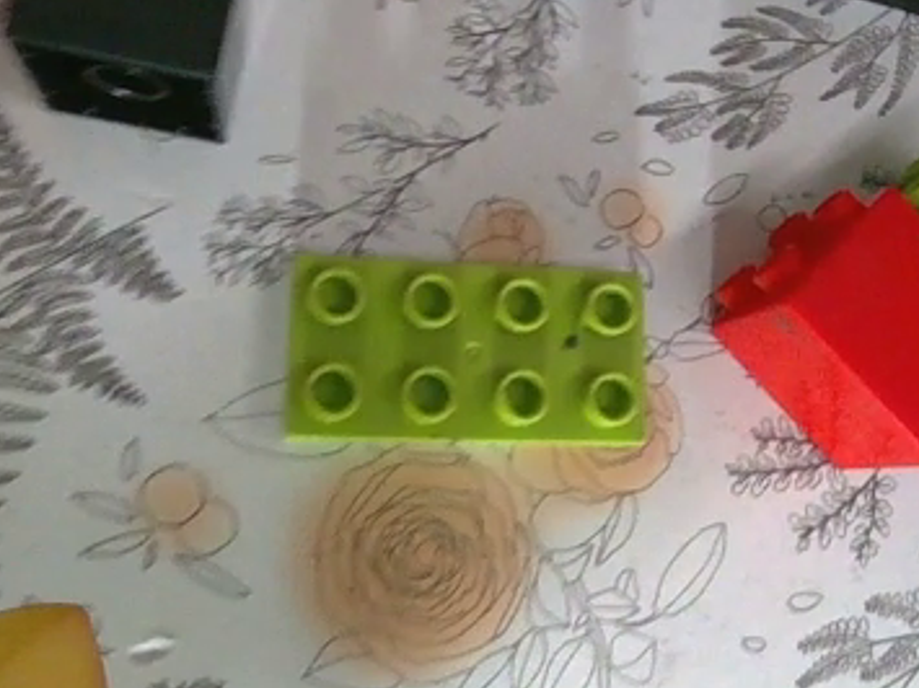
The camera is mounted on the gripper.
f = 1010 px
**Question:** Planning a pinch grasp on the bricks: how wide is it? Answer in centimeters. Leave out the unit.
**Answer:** 3.1

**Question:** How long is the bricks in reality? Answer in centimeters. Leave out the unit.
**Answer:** 6.3

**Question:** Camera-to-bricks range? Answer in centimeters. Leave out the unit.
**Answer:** 17.5

